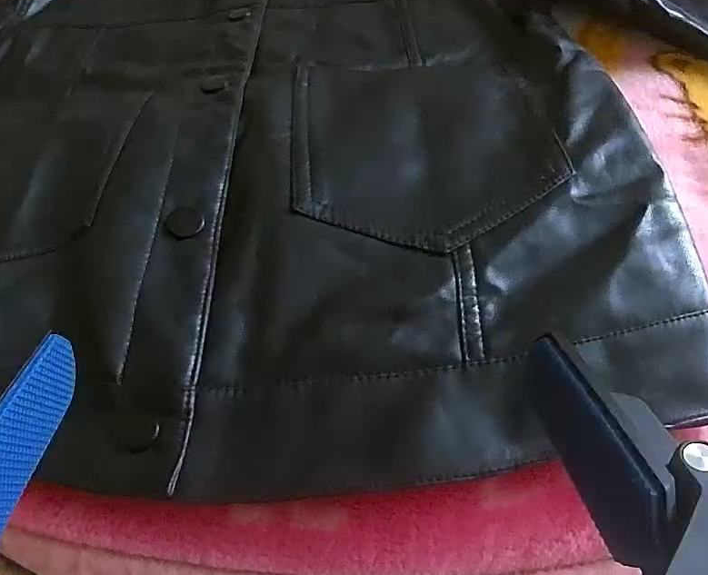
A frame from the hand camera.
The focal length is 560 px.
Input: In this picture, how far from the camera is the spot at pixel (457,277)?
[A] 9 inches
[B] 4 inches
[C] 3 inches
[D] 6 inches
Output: [A]
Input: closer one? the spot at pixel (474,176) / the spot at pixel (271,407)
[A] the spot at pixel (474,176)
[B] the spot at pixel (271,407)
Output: [B]
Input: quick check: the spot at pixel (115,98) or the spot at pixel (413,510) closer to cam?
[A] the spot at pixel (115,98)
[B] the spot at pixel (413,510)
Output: [B]
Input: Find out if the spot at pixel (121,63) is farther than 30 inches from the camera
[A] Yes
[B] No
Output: [B]
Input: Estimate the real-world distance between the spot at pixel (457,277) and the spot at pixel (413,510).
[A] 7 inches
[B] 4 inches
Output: [B]
